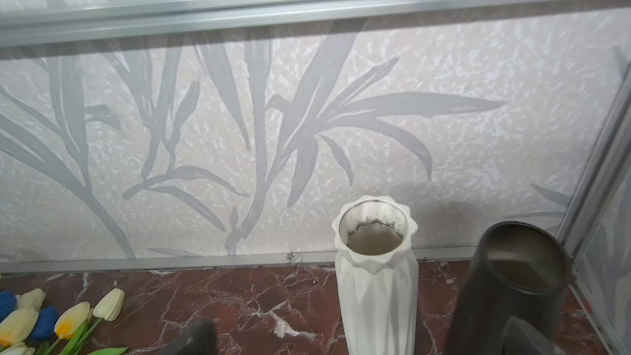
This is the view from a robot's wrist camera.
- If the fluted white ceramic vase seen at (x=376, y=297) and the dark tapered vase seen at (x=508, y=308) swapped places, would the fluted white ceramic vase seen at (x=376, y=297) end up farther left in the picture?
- no
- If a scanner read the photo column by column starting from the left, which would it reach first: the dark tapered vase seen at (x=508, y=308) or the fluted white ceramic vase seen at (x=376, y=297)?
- the fluted white ceramic vase
